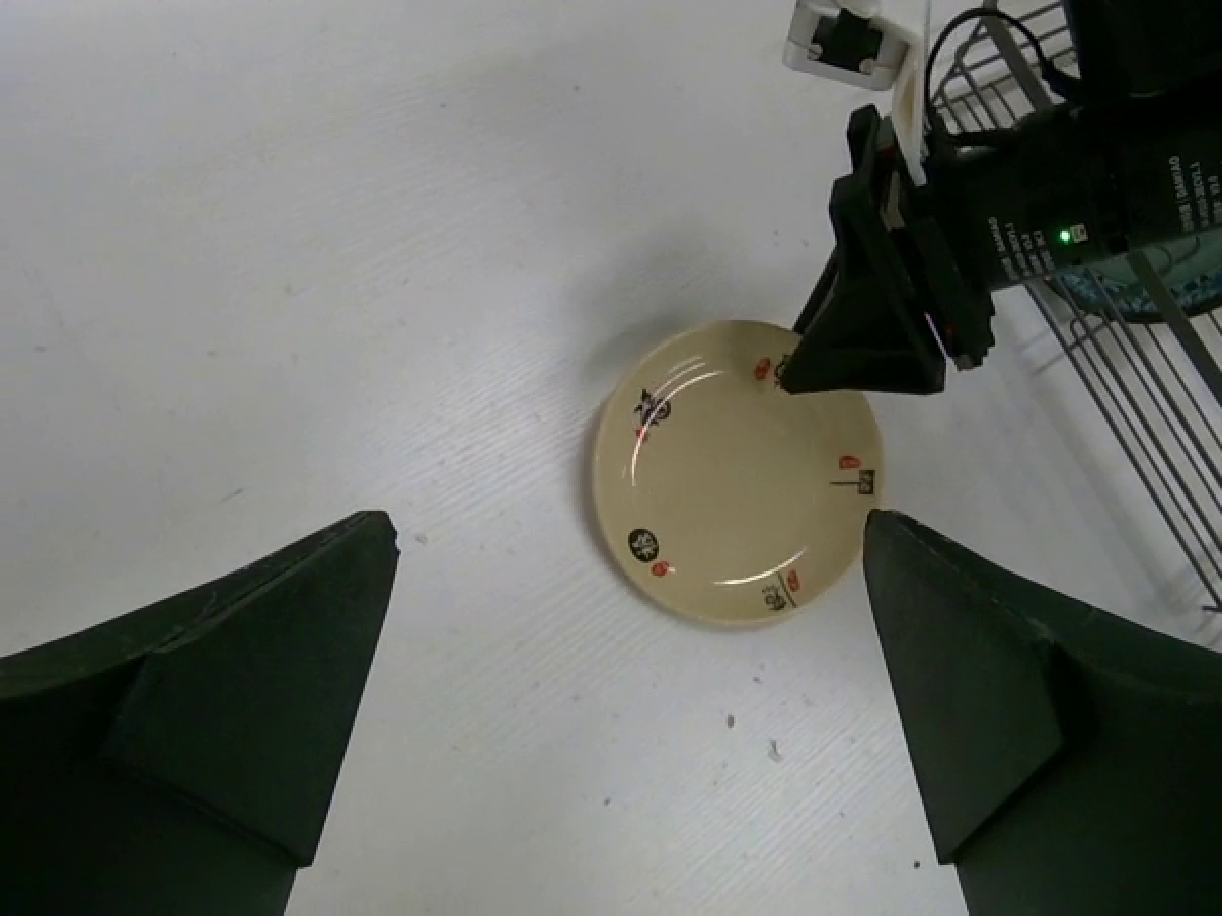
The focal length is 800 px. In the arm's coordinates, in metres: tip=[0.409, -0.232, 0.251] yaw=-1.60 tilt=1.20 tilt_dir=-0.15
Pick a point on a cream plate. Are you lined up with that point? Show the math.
Cream plate: at (736, 485)
Where the gripper would land, going straight down: (485, 615)
Error right in the image ≈ 0.124 m
Error up in the image ≈ 0.069 m
Image right, in the arm's axes = (cos(yaw), sin(yaw)) = (cos(-1.60), sin(-1.60)) = (-0.029, -1.000)
Image up, in the arm's axes = (-sin(yaw), cos(yaw)) = (1.000, -0.029)
Move = error right × image right + error up × image up = 0.124 × (-0.029, -1.000) + 0.069 × (1.000, -0.029) = (0.065, -0.126) m
New position = tip + move = (0.409, -0.232) + (0.065, -0.126) = (0.474, -0.358) m
Length of the move = √(0.065² + (-0.126)²) = 0.142 m
Lined up (within 0.02 m)? 0.142 ≥ 0.02, so no
